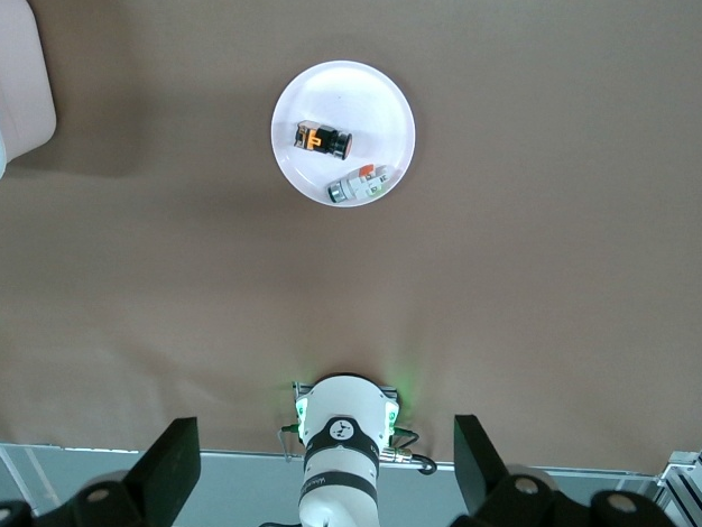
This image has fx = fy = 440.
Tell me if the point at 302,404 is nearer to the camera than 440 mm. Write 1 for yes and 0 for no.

0

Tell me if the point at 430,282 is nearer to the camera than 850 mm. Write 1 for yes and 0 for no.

1

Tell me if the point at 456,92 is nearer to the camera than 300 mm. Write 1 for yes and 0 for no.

0

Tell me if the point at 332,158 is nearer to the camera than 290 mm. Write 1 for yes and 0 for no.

0

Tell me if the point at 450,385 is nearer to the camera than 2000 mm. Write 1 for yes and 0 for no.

1

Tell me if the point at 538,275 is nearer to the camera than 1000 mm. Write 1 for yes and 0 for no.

1

